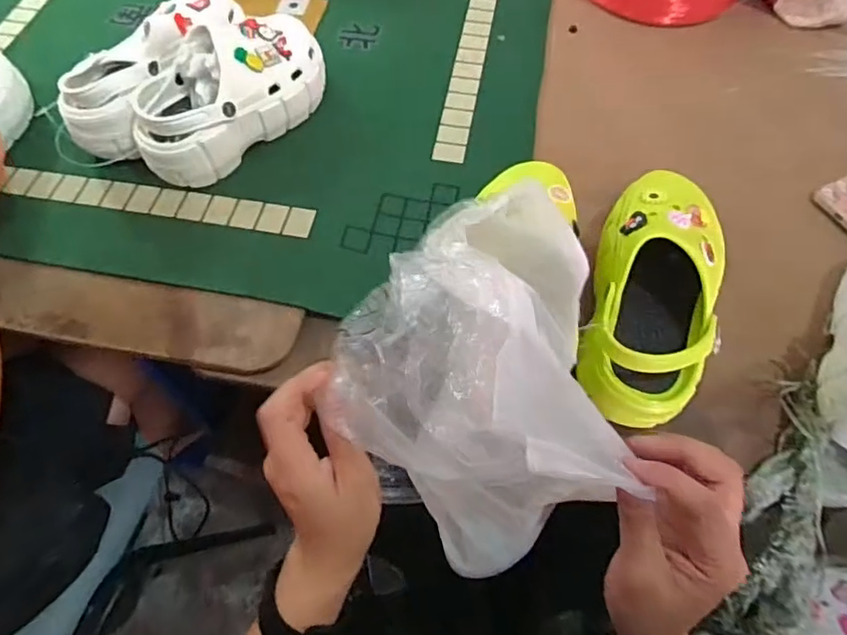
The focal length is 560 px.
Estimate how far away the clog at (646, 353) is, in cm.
52.0
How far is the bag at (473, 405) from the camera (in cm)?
35.3
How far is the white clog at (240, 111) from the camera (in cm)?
65.6
